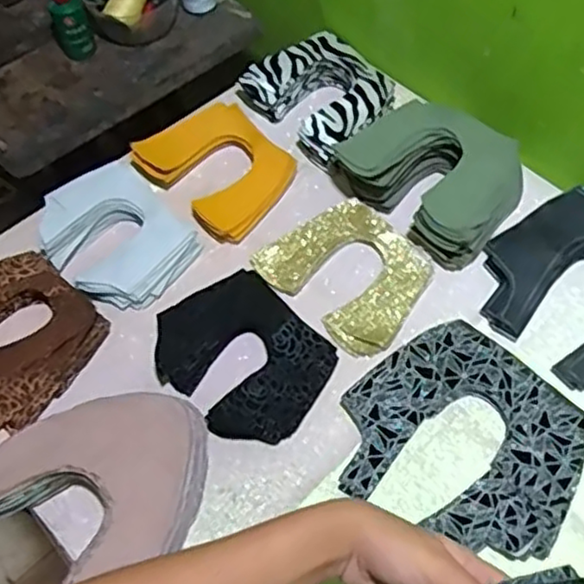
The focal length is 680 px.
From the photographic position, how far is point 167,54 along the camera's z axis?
2.981 ft

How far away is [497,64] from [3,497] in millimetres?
627

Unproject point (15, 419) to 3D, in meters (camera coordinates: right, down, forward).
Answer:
(-0.251, 0.115, 0.640)

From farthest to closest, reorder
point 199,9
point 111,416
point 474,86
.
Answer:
point 199,9, point 474,86, point 111,416

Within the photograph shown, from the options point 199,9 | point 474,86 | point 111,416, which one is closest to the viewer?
point 111,416

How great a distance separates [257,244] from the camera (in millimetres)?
739

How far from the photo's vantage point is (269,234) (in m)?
0.744

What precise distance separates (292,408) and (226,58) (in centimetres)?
54.4

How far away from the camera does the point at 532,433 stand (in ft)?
1.912

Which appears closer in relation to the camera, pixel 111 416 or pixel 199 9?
pixel 111 416

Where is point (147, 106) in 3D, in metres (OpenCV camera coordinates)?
(-0.192, -0.247, 0.909)

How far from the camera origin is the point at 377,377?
0.617 m

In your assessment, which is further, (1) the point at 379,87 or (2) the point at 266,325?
(1) the point at 379,87

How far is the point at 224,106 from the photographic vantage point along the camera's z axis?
31.49 inches

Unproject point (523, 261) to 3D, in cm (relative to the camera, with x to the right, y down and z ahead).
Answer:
(23.2, -3.1, 67.4)

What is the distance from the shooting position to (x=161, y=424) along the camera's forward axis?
22.80 inches

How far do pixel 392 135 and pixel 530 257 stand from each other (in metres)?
0.190

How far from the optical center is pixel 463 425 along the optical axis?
61.1 cm

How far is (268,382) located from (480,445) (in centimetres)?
19.6

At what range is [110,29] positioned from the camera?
0.900 meters

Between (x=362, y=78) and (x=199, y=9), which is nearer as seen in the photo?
(x=362, y=78)

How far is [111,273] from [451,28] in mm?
443

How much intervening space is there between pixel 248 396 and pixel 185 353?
0.084m
